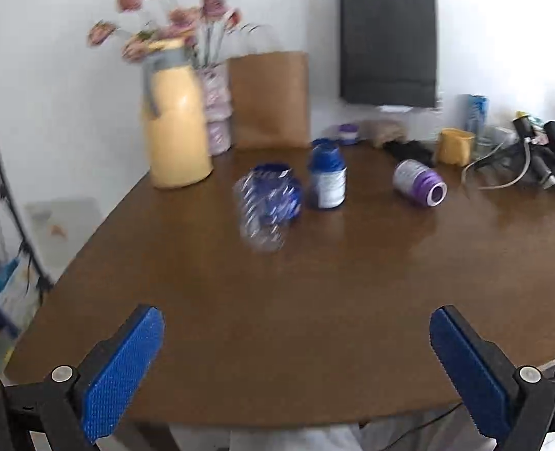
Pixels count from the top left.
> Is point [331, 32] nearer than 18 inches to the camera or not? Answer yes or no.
no
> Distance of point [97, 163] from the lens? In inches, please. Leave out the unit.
36.9
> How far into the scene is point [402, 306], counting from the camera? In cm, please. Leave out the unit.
32.9
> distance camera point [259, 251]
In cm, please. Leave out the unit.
43.7
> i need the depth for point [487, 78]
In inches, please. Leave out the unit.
29.6
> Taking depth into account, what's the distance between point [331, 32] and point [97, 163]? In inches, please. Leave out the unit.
33.2
